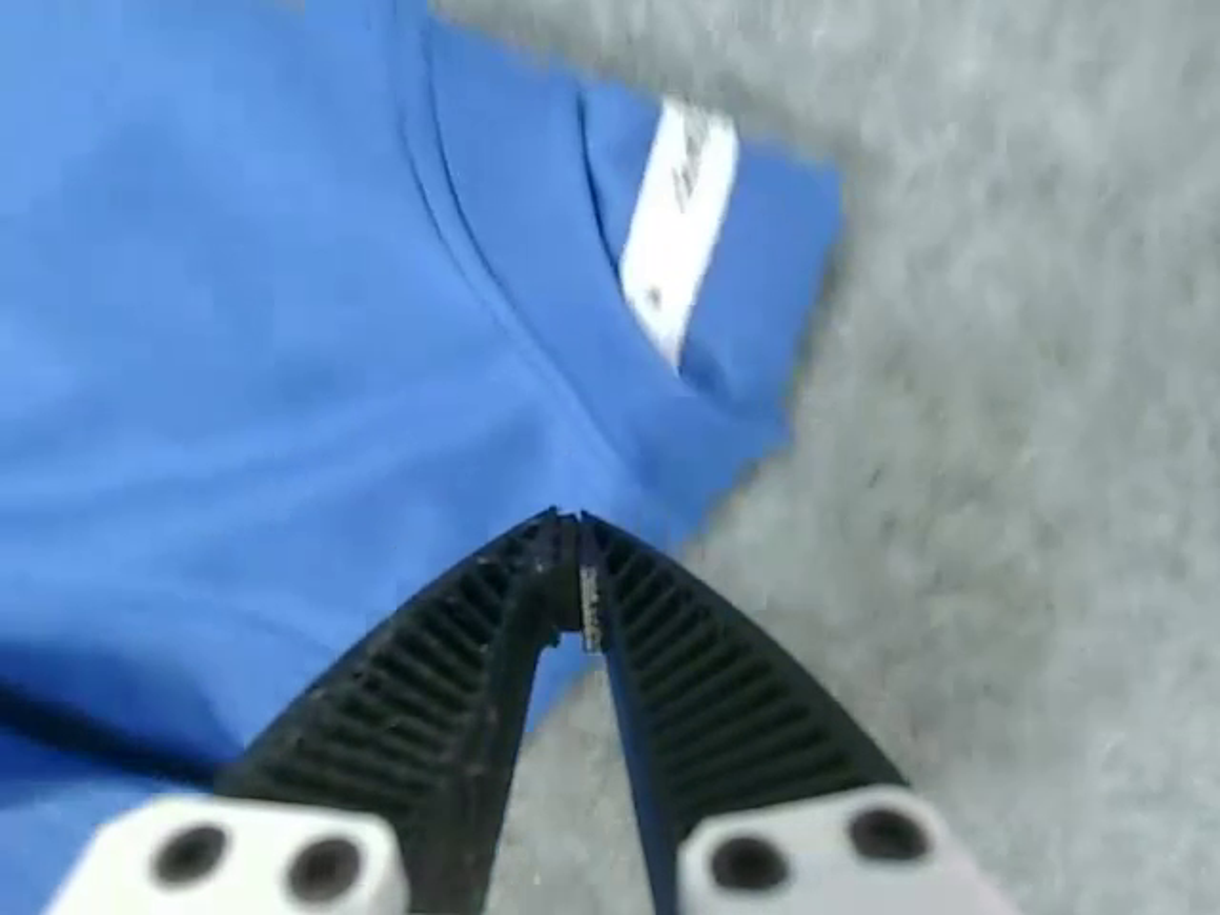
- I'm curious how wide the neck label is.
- 0.014 m
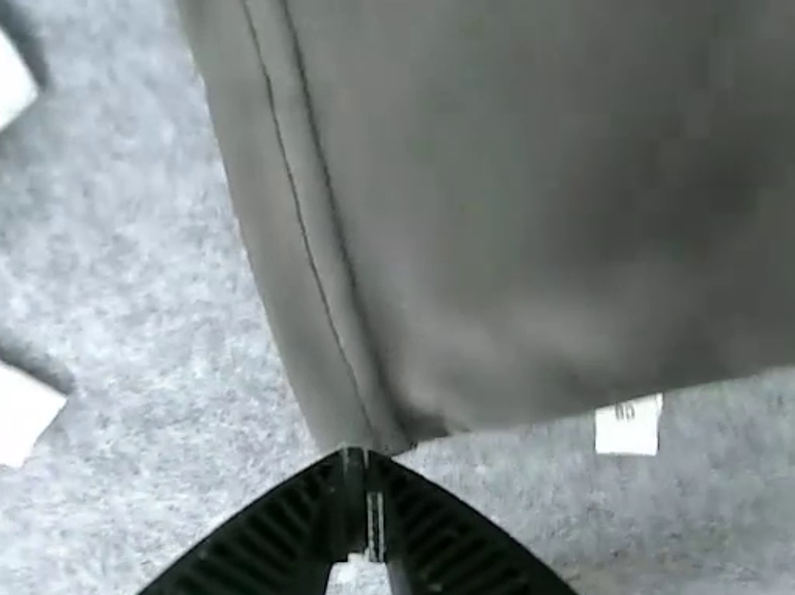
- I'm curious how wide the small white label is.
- 0.017 m
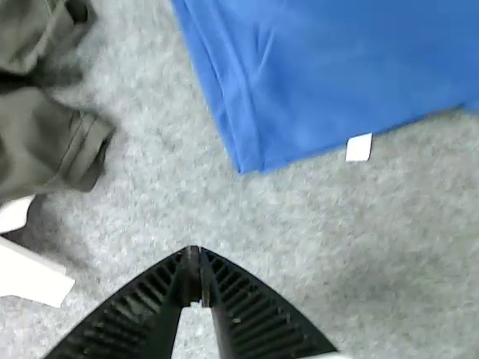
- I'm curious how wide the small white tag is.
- 0.015 m
